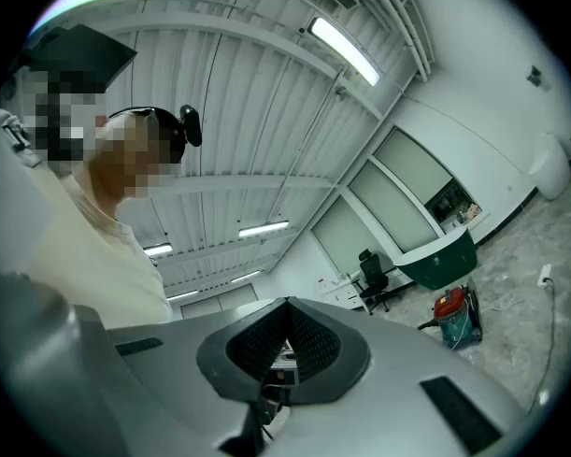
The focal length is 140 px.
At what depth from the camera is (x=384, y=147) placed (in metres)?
2.287

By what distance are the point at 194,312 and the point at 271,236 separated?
434.7 cm

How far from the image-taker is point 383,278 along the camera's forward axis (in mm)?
2348

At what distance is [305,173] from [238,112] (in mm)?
1658

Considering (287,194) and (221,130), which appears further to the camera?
(287,194)

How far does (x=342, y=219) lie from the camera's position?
135.97 inches

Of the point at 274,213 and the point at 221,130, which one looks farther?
the point at 274,213

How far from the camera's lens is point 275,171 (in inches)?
89.04

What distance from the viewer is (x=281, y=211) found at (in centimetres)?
333.8

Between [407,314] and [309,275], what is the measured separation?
3.310 meters

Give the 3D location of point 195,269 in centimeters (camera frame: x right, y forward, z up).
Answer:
(-257.8, 358.9, -117.6)

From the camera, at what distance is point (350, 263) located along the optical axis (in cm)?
344.7

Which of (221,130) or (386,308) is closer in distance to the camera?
(221,130)

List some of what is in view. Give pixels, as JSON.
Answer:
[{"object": "vacuum cleaner", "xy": [457, 318]}]

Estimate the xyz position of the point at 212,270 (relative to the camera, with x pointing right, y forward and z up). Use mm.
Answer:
(-2343, 4159, -1348)

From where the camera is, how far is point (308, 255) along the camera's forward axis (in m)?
4.473

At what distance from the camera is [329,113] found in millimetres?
1713

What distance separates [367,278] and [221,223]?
3.242 metres
